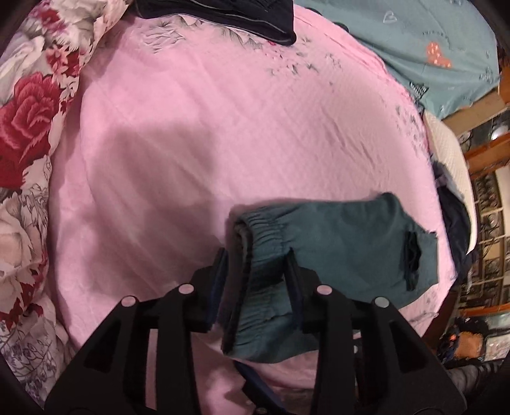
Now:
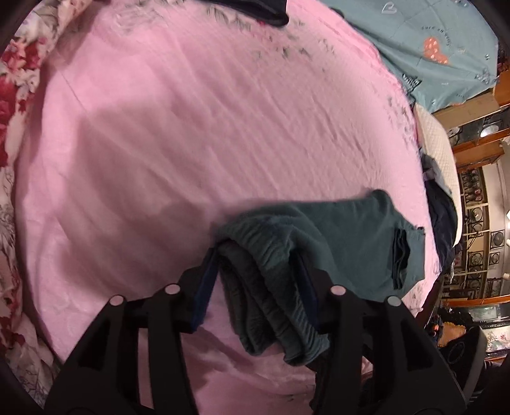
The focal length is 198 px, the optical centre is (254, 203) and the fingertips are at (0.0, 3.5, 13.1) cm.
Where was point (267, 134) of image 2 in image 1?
[281, 142]
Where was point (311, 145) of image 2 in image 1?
[321, 151]
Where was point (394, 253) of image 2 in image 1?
[406, 255]
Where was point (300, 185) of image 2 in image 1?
[311, 187]
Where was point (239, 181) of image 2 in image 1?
[258, 180]
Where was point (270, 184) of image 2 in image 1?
[285, 184]
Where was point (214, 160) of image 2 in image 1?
[236, 162]
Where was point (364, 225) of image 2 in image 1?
[374, 225]
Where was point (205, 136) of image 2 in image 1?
[228, 141]
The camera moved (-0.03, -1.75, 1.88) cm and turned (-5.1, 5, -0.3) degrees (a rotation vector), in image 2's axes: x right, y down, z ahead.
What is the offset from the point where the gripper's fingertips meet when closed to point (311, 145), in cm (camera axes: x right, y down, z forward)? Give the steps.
In image 1: (321, 151)
Lens distortion: small
Without the rotation = (321, 151) rotated by (5.1, -5, 0.3) degrees = (304, 134)
Shift in y = 134 - 145 = -11 px
Pixels from centre = 134 - 203 = -69 px
Depth = (focal length * move down - pixels from centre * move ahead) / shift = (198 * (-1.75) - (-69) * 1.88) / (-11) = (-346.5 - (-129.72)) / (-11) = -216.78 / (-11) = 19.7 cm
Right of the camera ≈ 6.0 cm
Down from the camera ≈ -6.1 cm
From the fingertips = (right, down, depth) - fingertips = (6.0, -6.1, 19.7) - (0.0, 3.5, 13.1) = (6.0, -9.6, 6.6) cm
Would the fingertips close on that exact spot? no
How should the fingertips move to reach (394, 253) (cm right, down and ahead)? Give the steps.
In image 1: (406, 255)
Lens distortion: too large to triangulate
Depth by eye ≈ 25.1 cm
Right of the camera ≈ 22.5 cm
Down from the camera ≈ 8.1 cm
From the fingertips = (right, down, depth) - fingertips = (22.5, 8.1, 25.1) - (0.0, 3.5, 13.1) = (22.5, 4.6, 12.0) cm
Would the fingertips close on that exact spot? no
